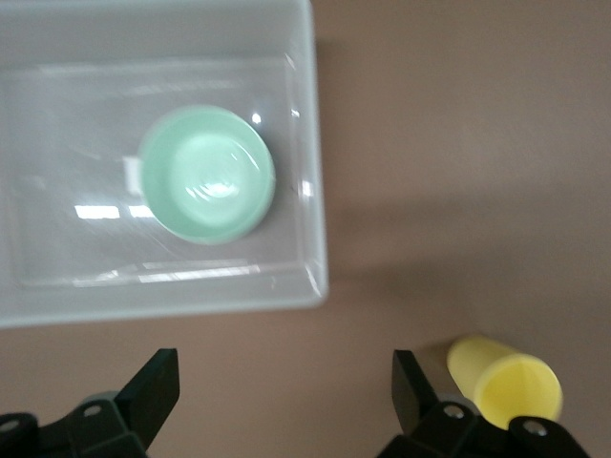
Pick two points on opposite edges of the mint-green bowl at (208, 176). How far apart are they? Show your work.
Physical span ~ 13.0 cm
Opposite edges: (203, 106), (212, 243)
Span in the image = sqrt((212 - 203)**2 + (243 - 106)**2) = 137 px
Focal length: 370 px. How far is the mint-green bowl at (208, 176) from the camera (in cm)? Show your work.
Distance from the camera = focal length * physical span / span in the image = 370 * 13.0 / 137 = 35.1 cm
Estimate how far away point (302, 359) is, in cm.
39.5
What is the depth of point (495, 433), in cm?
10.2
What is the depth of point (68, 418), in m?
0.102
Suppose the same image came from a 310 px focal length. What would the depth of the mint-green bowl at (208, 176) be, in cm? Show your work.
Distance from the camera = focal length * physical span / span in the image = 310 * 13.0 / 137 = 29.4 cm
